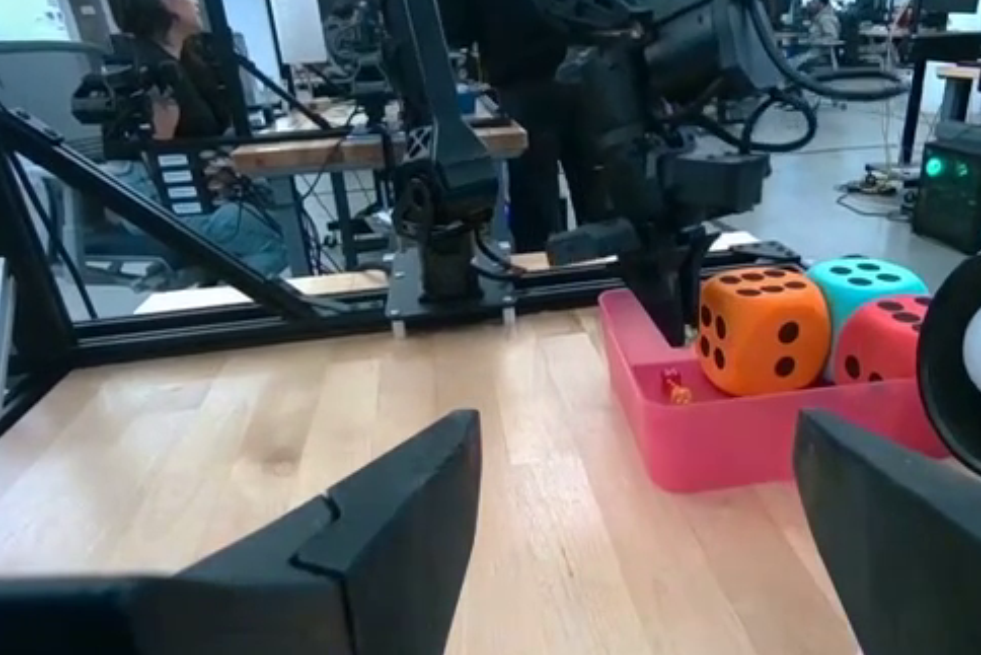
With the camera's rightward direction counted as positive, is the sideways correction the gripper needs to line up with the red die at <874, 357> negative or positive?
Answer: positive
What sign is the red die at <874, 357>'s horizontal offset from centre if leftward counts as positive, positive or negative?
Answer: negative
